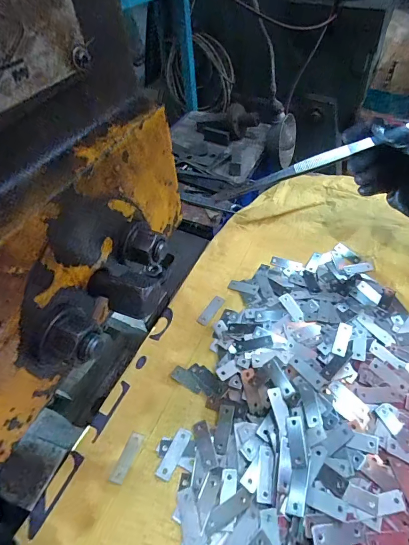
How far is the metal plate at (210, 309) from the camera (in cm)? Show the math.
Opposite edges: (220, 297), (200, 324)
Real size ≈ 3.6 cm
Apparent size = √((220 - 200)² + (324 - 297)²) = 34 px
Focal length ≈ 350 px
Depth = focal length · real size / apparent size = 350 · 3.6 / 34 = 37.1 cm
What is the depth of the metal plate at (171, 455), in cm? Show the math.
Opposite edges: (186, 429), (160, 480)
Real size ≈ 4.5 cm
Apparent size = √((186 - 160)² + (480 - 429)²) = 57 px
Depth = focal length · real size / apparent size = 350 · 4.5 / 57 = 27.6 cm
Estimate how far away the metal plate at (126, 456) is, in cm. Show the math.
Opposite edges: (139, 433), (113, 483)
Real size ≈ 4.5 cm
Apparent size = √((139 - 113)² + (483 - 433)²) = 56 px
Depth = focal length · real size / apparent size = 350 · 4.5 / 56 = 28.1 cm
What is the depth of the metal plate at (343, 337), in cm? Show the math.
Opposite edges: (347, 323), (337, 355)
Real size ≈ 3.2 cm
Apparent size = √((347 - 337)² + (355 - 323)²) = 34 px
Depth = focal length · real size / apparent size = 350 · 3.2 / 34 = 32.9 cm
